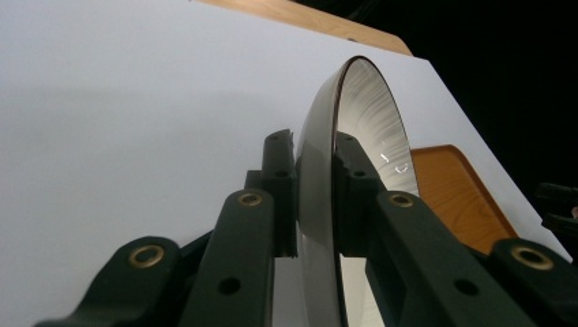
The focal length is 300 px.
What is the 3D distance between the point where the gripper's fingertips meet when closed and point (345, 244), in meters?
0.04

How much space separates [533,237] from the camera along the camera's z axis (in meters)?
0.52

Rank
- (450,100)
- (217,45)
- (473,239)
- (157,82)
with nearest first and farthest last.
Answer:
(157,82)
(217,45)
(473,239)
(450,100)

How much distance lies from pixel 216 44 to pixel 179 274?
0.990 feet

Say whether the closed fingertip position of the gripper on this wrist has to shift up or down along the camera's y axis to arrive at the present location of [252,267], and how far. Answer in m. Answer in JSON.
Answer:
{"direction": "down", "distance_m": 0.024}

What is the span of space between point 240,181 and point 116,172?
0.293 feet

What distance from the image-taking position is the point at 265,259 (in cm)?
5.7

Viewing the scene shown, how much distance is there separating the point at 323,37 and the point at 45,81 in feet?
1.25

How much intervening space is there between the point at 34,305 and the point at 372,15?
1.77 meters

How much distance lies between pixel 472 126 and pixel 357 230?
699 millimetres

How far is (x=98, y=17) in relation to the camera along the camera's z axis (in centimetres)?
24.8

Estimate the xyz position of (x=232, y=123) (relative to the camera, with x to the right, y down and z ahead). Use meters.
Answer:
(-0.052, -0.037, 0.271)

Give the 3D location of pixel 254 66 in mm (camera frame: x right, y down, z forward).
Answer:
(-39, -110, 333)

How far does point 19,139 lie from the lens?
173 mm

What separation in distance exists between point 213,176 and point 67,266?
105mm

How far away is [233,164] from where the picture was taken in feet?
0.81

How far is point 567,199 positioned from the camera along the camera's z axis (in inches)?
18.13

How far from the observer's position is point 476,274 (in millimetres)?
53

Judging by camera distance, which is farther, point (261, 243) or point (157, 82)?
point (157, 82)

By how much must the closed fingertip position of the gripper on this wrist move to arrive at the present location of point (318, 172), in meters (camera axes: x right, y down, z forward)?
(0.005, 0.007, -0.012)

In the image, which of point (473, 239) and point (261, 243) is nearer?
point (261, 243)

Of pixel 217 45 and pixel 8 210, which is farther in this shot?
pixel 217 45

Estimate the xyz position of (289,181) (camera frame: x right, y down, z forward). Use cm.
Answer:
(0.0, 0.5, 8.5)

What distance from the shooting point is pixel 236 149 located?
0.26 metres

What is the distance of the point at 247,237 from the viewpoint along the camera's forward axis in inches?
2.48

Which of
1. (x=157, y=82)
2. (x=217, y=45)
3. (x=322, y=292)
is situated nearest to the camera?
(x=322, y=292)

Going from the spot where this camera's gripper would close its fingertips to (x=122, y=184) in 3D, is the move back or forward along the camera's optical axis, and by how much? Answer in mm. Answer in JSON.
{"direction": "forward", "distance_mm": 84}
